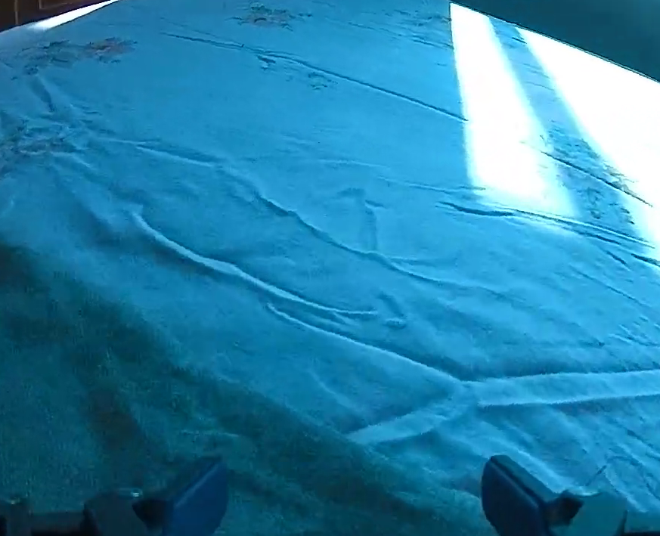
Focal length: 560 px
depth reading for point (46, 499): 161 millimeters
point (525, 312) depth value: 270 millimeters
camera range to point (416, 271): 286 millimeters
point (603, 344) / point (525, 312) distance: 43 millimeters
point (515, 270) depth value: 298 millimeters
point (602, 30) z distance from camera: 1205 millimeters
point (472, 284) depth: 283 millimeters
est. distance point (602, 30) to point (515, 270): 1232 millimeters
